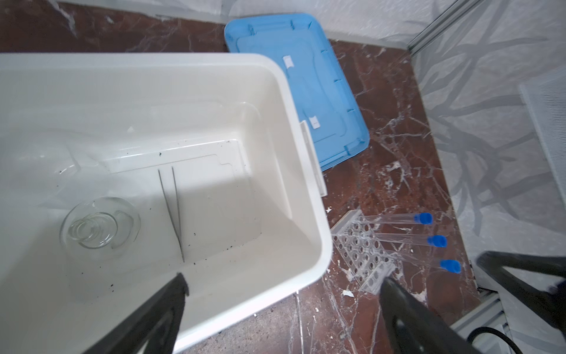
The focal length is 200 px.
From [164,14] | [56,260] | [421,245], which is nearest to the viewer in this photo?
[56,260]

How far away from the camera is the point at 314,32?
48.5 centimetres

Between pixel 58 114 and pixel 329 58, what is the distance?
49.2cm

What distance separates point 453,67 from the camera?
0.583 meters

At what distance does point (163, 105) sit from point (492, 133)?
754mm

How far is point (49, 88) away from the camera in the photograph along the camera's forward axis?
16.9 centimetres

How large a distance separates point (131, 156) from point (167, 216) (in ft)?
0.337

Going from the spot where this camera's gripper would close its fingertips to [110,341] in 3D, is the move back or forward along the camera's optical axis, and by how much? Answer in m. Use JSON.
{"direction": "back", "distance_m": 0.033}

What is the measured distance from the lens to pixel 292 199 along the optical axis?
0.816ft

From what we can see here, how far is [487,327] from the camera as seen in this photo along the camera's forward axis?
507 mm

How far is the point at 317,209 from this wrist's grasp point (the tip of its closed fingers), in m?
0.128

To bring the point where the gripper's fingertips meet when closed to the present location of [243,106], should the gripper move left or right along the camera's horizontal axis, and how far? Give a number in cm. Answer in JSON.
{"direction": "left", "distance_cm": 5.2}

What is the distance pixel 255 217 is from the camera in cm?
36.0

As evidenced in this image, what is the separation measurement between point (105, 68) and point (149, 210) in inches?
7.79

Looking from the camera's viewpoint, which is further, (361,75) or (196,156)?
(361,75)

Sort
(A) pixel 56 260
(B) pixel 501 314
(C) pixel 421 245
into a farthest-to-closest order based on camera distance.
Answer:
1. (B) pixel 501 314
2. (C) pixel 421 245
3. (A) pixel 56 260

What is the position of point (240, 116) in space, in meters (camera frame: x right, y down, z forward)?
(-0.062, -0.083, 0.299)

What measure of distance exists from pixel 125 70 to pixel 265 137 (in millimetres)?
162

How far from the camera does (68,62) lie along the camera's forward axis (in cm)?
16.2

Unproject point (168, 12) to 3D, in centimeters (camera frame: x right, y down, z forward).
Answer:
(-22.1, -29.7, 38.5)

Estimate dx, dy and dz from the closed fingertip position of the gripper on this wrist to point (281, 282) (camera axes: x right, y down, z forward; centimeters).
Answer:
(0.1, 4.4, 9.5)

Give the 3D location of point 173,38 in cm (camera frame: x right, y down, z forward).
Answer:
(-20.3, -24.1, 37.1)

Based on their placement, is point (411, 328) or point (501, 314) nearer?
point (411, 328)

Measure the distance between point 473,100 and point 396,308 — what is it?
72.1 centimetres

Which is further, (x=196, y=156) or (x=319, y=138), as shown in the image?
(x=319, y=138)

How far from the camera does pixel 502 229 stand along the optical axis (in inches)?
20.80

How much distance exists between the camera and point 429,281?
0.479 metres
